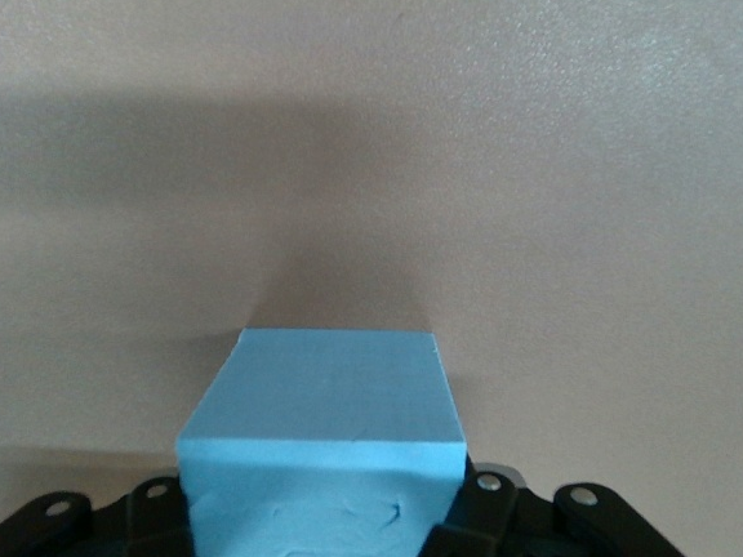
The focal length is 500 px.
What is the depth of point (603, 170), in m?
0.144
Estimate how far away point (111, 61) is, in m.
0.135
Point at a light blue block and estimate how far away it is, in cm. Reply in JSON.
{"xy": [320, 449], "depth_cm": 10.3}
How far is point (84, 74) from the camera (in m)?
0.136
